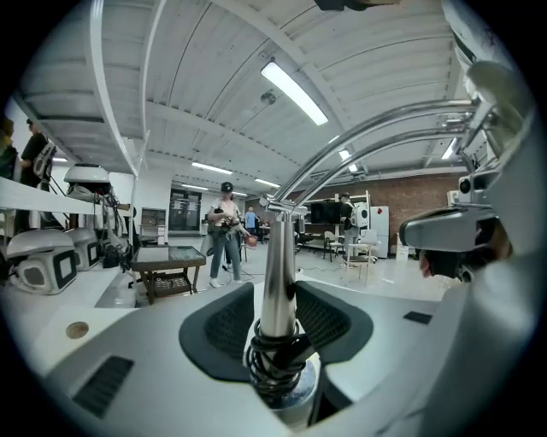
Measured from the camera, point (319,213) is 4.2 meters away.
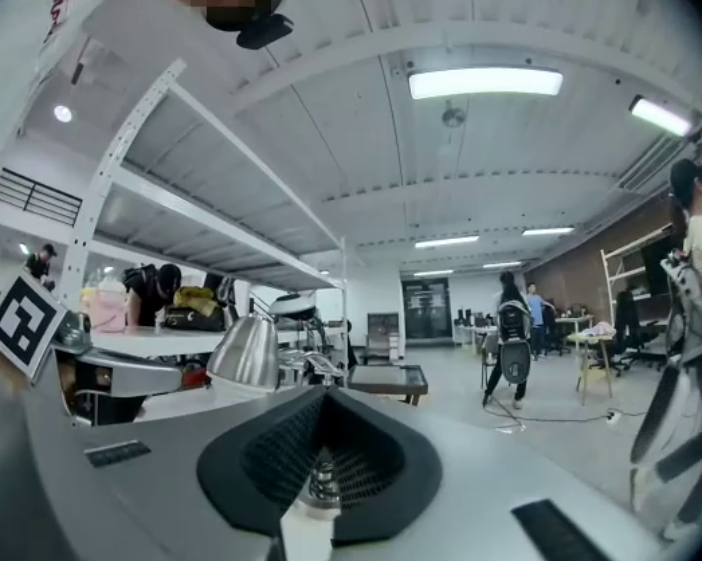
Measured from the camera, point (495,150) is 1.9 meters away.
